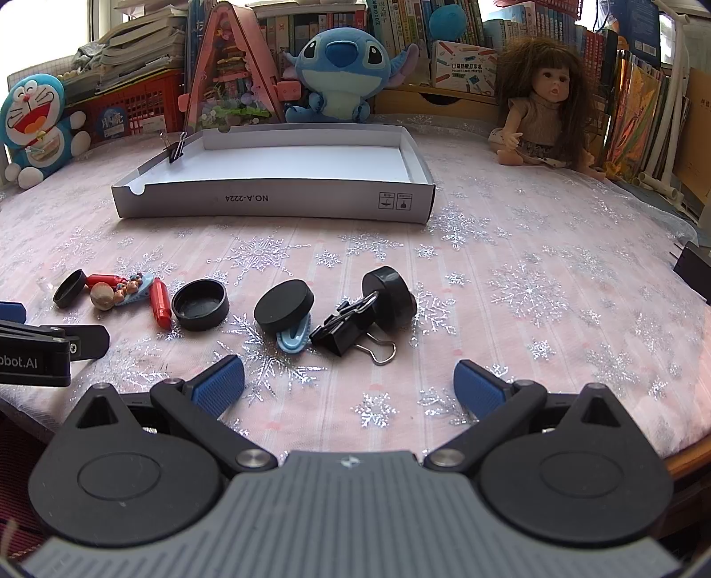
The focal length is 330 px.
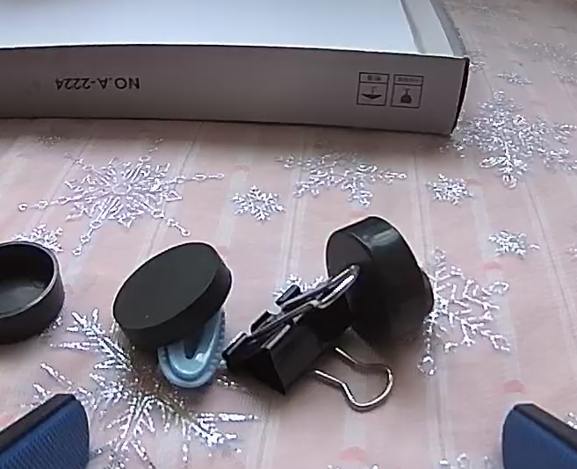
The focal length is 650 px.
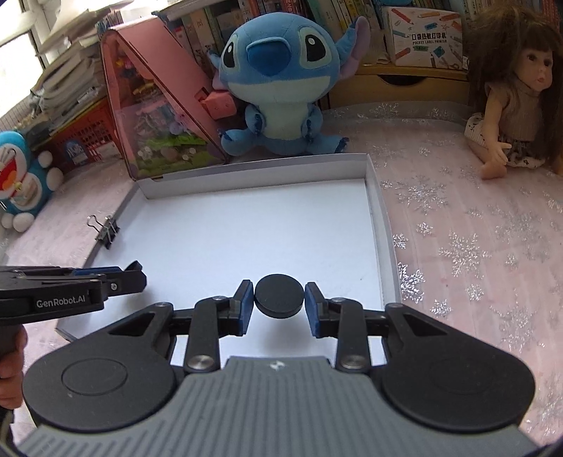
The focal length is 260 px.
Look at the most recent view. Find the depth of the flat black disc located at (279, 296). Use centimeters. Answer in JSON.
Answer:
{"estimate_cm": 14.9}
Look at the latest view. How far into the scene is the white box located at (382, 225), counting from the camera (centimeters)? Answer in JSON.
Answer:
{"estimate_cm": 20.5}
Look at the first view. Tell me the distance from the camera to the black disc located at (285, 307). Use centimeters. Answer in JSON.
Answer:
{"estimate_cm": 16.4}
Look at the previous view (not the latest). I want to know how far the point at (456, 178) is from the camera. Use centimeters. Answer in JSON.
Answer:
{"estimate_cm": 24.8}
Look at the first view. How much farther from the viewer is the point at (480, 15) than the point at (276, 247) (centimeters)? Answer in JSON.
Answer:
{"estimate_cm": 22.6}
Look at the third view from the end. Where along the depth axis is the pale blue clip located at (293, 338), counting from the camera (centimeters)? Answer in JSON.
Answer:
{"estimate_cm": 16.1}
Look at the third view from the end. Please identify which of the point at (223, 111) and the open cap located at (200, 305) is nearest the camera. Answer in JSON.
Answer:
{"estimate": "open cap located at (200, 305)"}
